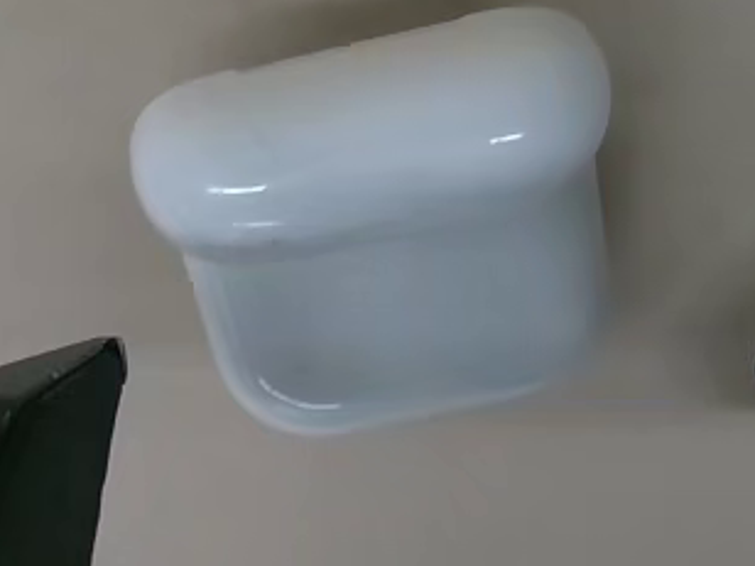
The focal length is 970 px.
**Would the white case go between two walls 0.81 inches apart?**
no

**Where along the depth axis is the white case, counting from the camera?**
~3.8 inches

